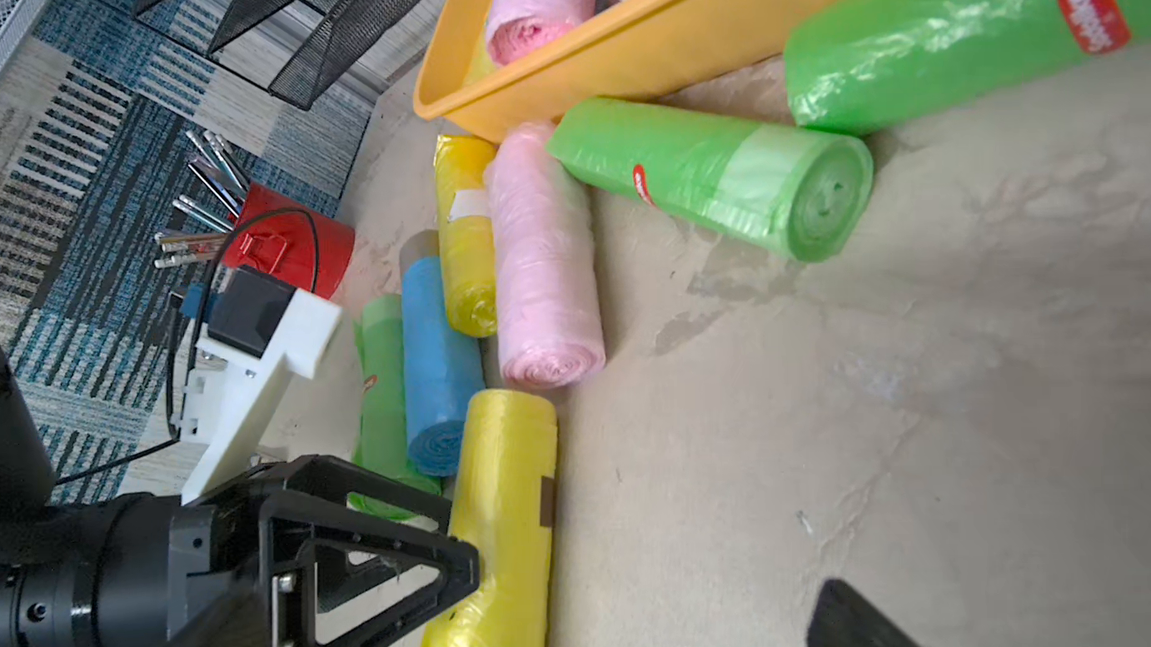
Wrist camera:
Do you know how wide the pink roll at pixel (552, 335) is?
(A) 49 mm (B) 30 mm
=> A
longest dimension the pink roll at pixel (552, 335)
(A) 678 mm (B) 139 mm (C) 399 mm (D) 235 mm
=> B
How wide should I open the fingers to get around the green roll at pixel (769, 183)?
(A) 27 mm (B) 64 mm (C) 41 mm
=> C
